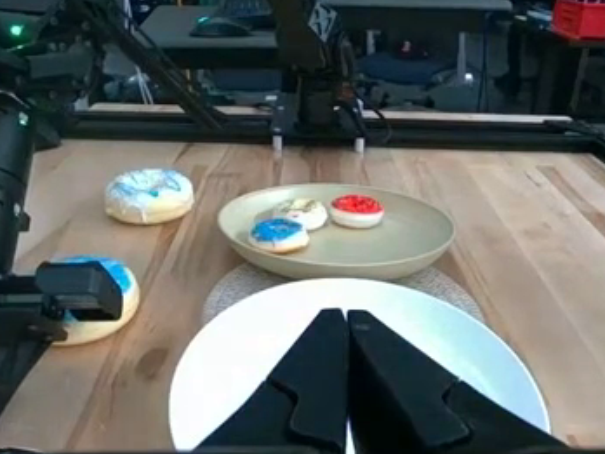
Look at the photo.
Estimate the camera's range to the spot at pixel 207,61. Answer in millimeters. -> ~1183 millimeters
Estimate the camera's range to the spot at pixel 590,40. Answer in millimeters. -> ~2355 millimeters
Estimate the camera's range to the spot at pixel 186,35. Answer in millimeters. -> ~1278 millimeters
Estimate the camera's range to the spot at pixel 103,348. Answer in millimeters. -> ~366 millimeters
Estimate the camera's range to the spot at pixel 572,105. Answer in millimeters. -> ~2731 millimeters
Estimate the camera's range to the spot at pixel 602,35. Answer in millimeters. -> ~2386 millimeters
